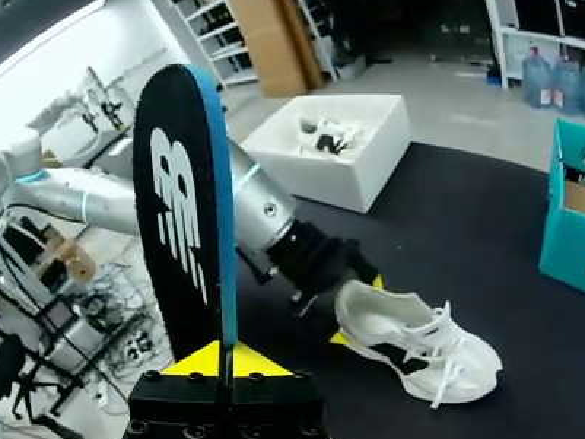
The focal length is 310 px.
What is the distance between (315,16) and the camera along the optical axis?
118.48 inches

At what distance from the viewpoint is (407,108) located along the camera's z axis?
250.4cm

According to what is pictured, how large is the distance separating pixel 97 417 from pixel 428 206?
193.8cm

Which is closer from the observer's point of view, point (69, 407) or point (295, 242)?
point (295, 242)

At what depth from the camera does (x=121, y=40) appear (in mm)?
3568

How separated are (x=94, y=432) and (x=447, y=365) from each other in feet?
6.132

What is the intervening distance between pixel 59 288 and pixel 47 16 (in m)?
3.898

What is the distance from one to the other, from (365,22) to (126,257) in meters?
4.104

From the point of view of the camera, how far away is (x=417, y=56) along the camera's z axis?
3258mm

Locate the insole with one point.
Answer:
(183, 225)

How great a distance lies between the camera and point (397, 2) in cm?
330.8

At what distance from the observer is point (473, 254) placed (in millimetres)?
514

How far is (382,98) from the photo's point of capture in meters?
0.758

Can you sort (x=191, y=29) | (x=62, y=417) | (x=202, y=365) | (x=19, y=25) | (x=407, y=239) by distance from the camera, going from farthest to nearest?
(x=191, y=29), (x=19, y=25), (x=62, y=417), (x=407, y=239), (x=202, y=365)

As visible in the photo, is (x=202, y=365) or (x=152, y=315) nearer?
(x=202, y=365)

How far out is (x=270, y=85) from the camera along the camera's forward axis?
3639mm

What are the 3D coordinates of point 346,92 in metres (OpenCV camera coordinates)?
(0.626, -1.354, 3.118)

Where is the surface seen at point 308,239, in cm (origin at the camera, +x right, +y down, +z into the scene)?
(2.1, 2.6, 40.1)
